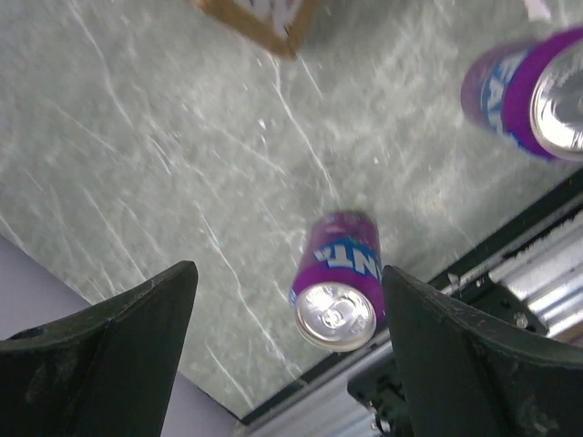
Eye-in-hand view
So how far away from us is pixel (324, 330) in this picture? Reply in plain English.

The image puts pixel (324, 330) at a depth of 23.9 cm.

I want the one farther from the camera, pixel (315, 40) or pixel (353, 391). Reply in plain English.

In terms of distance to the camera, between pixel (315, 40) and pixel (353, 391) the larger belongs to pixel (353, 391).

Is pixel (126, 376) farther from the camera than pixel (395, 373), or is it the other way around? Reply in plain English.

When pixel (126, 376) and pixel (395, 373) are compared by camera distance, the farther is pixel (395, 373).

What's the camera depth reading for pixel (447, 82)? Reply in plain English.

In camera coordinates, pixel (447, 82) has a depth of 27.0 cm.

